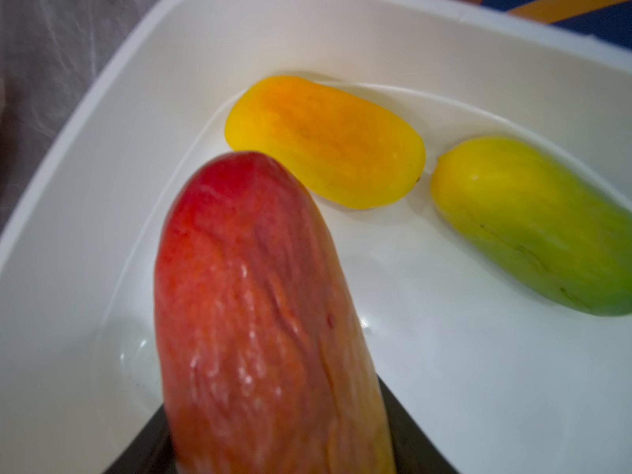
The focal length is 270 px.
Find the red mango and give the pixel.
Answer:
(260, 307)

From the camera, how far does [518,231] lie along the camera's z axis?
0.501 feet

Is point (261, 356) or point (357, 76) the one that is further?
point (357, 76)

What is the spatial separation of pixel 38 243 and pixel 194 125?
109mm

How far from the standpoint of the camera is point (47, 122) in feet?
0.668

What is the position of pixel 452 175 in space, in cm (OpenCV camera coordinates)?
(7.6, -3.3, 16.1)

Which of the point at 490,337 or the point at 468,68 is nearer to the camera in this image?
the point at 468,68

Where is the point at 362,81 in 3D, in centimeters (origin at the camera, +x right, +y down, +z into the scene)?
(2.6, -8.6, 16.0)

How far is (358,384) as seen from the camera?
6.7 centimetres

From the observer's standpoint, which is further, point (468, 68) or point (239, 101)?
point (239, 101)

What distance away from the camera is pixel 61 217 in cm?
12.1

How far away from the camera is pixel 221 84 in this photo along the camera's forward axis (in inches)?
6.61

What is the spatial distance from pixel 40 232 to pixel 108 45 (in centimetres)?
19.8

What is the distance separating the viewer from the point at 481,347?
17.6 centimetres

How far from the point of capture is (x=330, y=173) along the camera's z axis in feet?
0.508

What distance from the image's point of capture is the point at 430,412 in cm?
17.3

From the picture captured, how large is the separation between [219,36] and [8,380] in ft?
0.663

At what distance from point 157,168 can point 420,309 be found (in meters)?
0.190
